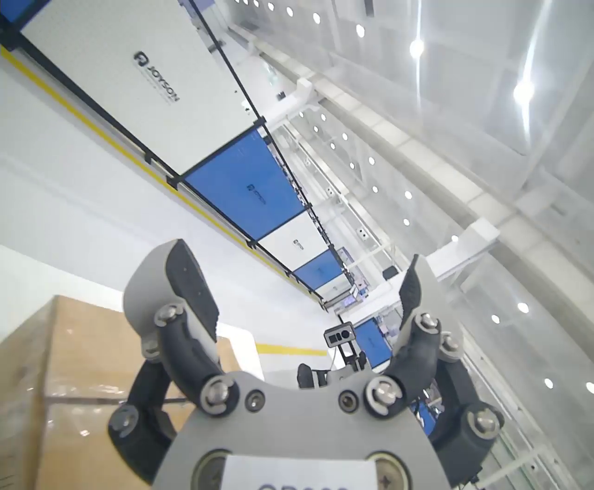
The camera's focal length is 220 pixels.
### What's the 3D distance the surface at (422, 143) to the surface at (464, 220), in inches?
82.3 inches.

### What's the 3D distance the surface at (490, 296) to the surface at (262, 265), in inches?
221.8 inches.

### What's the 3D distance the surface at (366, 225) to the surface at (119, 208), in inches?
242.8 inches.

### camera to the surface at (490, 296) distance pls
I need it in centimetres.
524.2 centimetres.

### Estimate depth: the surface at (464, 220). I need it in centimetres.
509.3 centimetres.

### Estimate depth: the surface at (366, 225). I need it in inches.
263.8 inches.

